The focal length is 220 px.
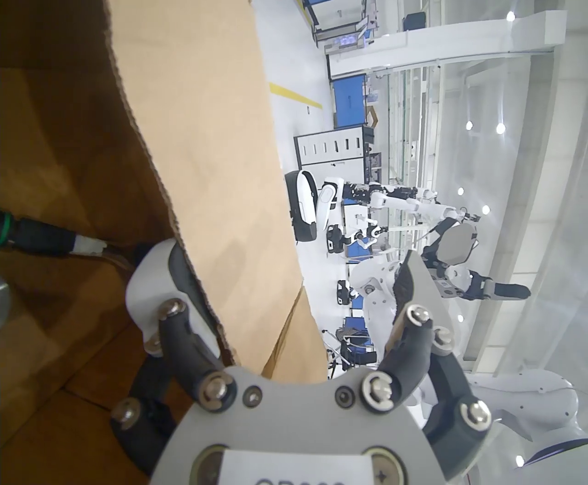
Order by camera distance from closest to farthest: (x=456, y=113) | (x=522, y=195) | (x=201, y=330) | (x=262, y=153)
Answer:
(x=201, y=330) < (x=262, y=153) < (x=522, y=195) < (x=456, y=113)

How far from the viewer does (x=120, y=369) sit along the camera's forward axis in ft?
0.536

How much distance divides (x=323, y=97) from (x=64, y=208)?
228.21 inches

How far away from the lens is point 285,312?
0.613ft

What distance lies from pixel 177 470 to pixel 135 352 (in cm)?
17.5

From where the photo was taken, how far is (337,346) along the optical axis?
420.4cm

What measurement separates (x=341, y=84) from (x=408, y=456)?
702.8cm

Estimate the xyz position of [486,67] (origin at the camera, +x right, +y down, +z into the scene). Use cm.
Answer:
(473.1, -446.5, 505.8)

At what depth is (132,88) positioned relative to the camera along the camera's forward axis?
0.067 meters

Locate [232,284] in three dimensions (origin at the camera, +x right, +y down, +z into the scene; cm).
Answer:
(-3.7, 2.3, 12.0)

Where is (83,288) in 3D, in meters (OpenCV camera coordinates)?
(-0.177, 0.037, 0.169)

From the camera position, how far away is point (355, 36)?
4.514 m

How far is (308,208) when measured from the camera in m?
2.154

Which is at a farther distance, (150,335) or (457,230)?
(457,230)

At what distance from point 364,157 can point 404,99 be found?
4946 millimetres

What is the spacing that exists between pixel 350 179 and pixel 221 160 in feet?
9.530

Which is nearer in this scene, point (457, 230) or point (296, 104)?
point (457, 230)

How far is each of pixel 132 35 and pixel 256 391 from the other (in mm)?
119

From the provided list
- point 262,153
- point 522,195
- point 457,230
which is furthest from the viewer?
point 522,195

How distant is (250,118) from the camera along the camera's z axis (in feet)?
0.443

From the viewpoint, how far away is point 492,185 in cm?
573.2

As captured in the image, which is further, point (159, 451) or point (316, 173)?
point (316, 173)

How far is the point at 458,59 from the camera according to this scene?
15.248ft
